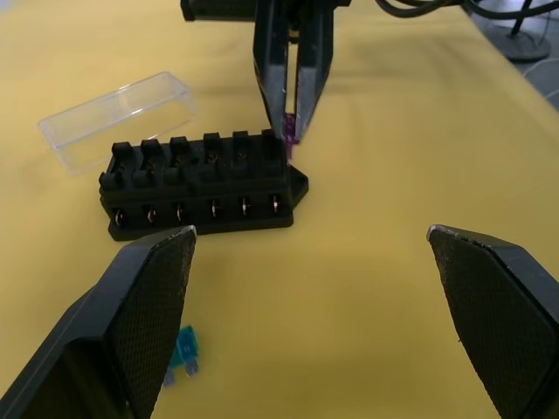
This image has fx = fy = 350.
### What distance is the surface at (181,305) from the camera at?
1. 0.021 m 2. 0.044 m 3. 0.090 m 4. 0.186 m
3

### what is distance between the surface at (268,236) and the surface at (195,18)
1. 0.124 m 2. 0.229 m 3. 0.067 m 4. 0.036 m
1

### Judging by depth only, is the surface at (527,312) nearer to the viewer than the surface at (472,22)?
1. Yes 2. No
1

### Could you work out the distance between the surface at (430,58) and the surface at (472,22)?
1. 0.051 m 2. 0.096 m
2

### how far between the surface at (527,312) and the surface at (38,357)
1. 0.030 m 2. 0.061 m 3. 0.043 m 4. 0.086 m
4

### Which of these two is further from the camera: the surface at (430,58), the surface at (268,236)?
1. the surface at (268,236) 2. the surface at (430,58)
2

